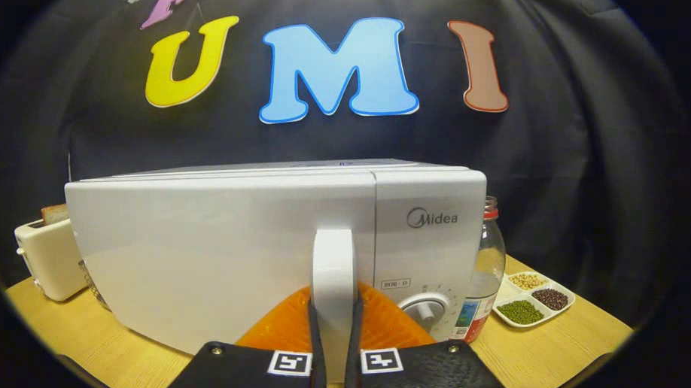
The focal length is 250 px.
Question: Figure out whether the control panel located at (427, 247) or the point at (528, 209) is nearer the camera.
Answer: The control panel located at (427, 247)

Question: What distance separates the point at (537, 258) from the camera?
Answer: 0.540 m

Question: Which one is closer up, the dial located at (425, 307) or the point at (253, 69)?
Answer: The dial located at (425, 307)

